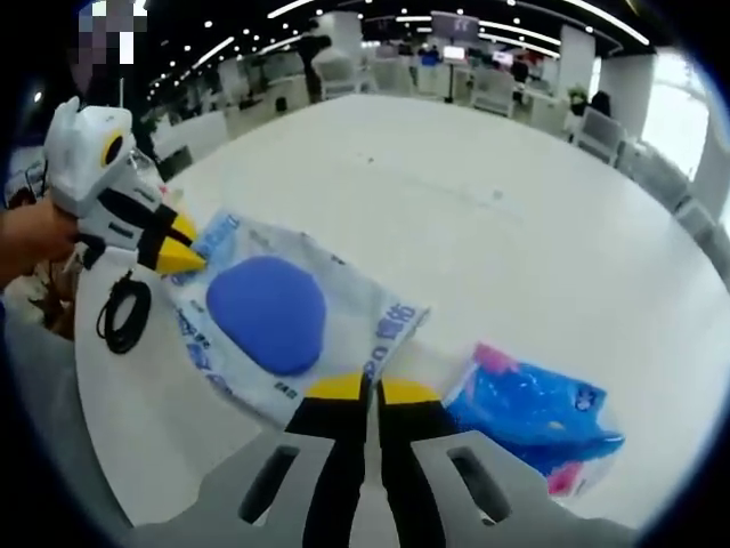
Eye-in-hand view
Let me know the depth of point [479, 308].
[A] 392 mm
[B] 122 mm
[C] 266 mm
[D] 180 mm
D

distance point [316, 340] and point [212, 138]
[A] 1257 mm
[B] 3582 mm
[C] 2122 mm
C

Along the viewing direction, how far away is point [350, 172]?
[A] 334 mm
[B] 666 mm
A

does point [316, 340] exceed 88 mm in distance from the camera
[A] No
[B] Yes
B

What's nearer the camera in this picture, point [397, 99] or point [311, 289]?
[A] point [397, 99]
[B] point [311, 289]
B

